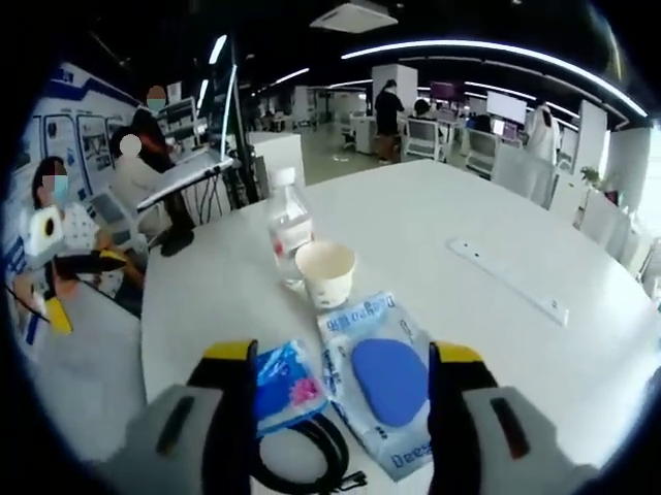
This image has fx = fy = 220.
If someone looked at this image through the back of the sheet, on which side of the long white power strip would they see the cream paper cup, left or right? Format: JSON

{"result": "right"}

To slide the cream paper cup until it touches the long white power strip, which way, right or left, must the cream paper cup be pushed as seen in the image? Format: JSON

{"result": "right"}

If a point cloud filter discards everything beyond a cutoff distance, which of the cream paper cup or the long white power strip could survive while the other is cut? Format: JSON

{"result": "the cream paper cup"}

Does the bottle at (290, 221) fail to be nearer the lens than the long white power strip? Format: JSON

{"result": "no"}

